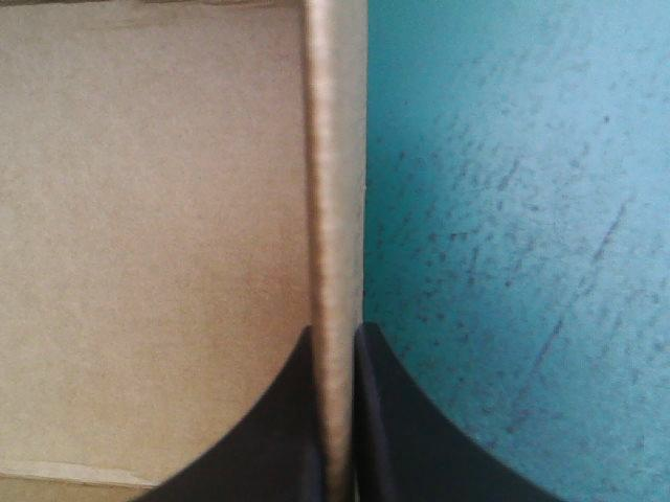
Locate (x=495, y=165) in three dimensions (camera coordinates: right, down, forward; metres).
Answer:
(0.073, -0.028, 0.234)

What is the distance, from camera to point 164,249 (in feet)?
0.577

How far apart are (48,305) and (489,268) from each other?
177 mm

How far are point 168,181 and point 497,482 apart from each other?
0.139 m

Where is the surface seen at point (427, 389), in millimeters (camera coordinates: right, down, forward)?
(42, 74, 235)

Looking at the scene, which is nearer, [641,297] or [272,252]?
[272,252]

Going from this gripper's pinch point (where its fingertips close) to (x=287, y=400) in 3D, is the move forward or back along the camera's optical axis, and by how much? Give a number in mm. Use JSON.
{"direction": "back", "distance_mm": 36}

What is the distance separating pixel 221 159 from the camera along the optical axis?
0.168 meters

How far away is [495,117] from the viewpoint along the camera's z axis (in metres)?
0.236

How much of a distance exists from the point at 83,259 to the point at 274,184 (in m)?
0.073

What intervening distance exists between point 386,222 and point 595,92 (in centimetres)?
10.6

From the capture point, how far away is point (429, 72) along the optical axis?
0.247m

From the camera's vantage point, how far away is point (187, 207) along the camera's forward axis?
172 mm

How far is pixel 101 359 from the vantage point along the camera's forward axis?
0.187 meters

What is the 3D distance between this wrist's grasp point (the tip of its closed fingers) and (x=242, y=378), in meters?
0.072

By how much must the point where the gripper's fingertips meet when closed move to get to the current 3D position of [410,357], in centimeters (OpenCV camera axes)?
(3.4, 2.8, 11.6)

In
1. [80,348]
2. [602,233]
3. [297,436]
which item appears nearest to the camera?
[297,436]

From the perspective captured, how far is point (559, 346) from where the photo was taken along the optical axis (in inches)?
8.68

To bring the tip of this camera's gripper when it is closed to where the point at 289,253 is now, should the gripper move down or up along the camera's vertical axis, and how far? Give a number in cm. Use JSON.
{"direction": "up", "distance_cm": 2.3}

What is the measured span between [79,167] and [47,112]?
2.0 cm

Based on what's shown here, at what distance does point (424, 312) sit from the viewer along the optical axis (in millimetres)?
238

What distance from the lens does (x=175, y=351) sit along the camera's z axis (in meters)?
0.183

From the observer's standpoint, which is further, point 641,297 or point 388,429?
point 641,297

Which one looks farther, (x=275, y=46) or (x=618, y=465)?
(x=618, y=465)

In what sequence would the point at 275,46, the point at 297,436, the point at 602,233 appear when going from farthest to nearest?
1. the point at 602,233
2. the point at 275,46
3. the point at 297,436

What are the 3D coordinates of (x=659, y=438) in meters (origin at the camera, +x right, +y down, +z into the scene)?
(0.129, 0.084, 0.207)

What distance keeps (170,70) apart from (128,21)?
2.0cm
